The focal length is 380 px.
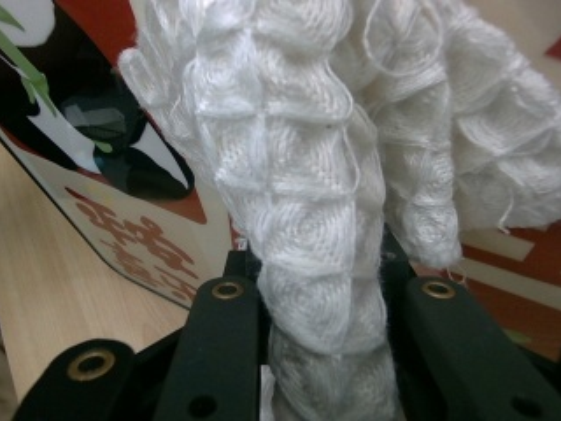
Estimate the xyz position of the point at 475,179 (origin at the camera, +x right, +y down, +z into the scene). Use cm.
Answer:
(3.9, -0.6, 7.6)

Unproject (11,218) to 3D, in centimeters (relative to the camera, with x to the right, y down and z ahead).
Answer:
(-28.6, 0.8, 40.2)

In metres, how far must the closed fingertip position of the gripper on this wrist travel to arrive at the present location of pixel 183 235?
0.104

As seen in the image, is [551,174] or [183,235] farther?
[183,235]

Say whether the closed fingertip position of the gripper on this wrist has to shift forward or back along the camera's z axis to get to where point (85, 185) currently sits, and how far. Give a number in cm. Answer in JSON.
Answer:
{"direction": "forward", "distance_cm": 9.8}

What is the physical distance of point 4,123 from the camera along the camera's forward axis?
0.197m

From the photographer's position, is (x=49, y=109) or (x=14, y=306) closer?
(x=49, y=109)

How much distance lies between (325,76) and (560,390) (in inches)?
2.37

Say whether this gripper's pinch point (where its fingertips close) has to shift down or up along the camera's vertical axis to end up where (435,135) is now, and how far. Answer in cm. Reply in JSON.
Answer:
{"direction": "up", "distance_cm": 2.0}

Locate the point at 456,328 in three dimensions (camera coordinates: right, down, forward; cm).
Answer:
(2.8, 1.9, 6.1)

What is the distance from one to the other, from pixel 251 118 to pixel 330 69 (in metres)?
0.016

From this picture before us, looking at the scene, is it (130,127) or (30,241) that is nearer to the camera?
(130,127)

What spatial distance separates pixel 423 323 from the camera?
64 mm

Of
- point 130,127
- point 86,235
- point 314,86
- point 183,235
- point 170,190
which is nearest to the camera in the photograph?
point 314,86

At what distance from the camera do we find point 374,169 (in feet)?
0.219

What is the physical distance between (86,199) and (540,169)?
0.227 meters

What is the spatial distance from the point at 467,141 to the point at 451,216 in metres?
0.015

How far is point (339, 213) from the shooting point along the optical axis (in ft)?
0.206

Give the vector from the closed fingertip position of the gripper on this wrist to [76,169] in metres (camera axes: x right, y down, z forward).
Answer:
(-0.116, -0.028, 0.087)

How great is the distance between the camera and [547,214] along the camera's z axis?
0.073m

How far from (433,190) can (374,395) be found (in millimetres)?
40

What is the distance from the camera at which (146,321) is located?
32.1cm

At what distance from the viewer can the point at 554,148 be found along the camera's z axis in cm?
6.4

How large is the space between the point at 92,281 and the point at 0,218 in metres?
0.150

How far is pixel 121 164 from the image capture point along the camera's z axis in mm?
169

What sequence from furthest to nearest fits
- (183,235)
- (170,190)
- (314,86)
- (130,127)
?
(183,235), (170,190), (130,127), (314,86)

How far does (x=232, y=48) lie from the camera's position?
60 mm
